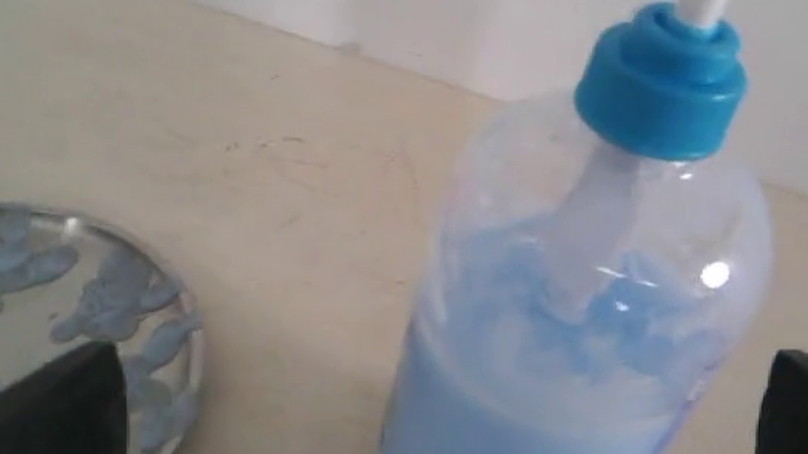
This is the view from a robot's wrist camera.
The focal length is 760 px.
The approach depth from the fingertips to the bottle is about 0.045 m.
